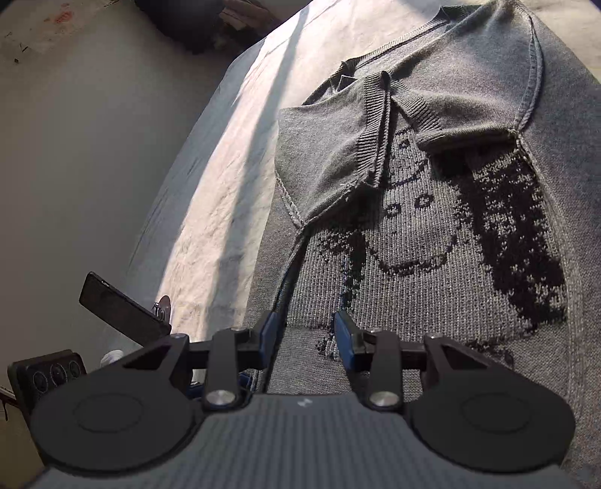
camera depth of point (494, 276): 0.10 m
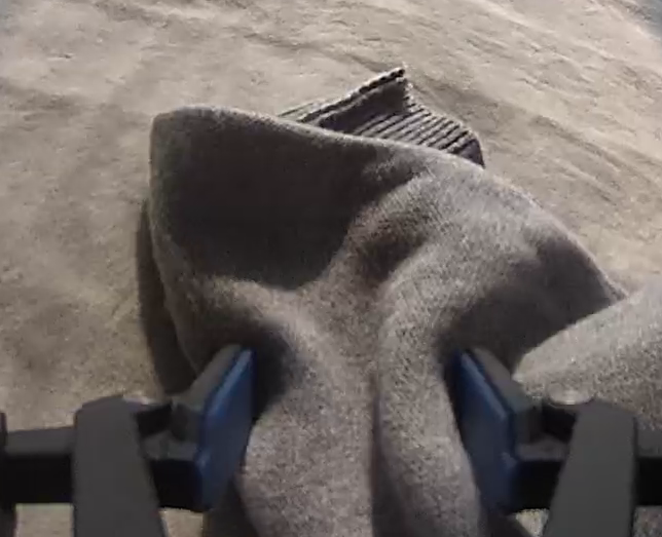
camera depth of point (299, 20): 0.25 m
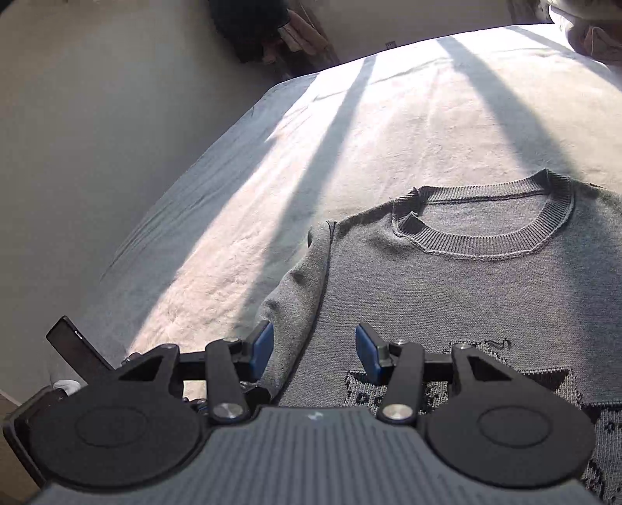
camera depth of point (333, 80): 0.94 m
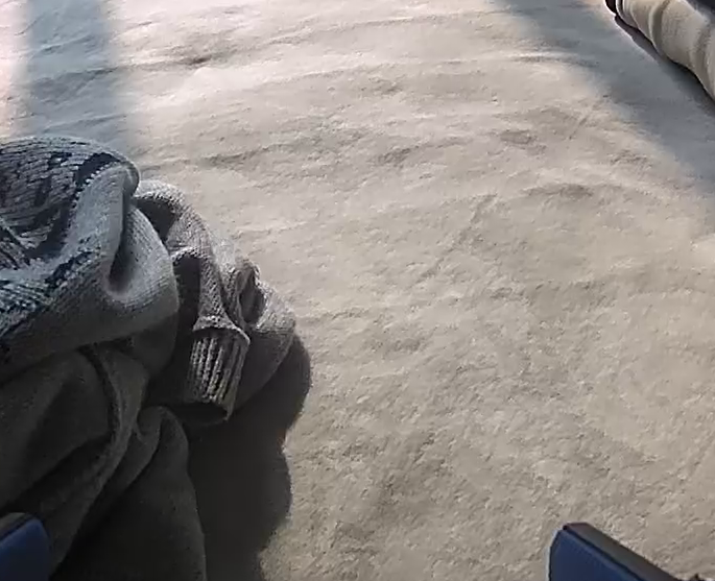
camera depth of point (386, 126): 0.37 m
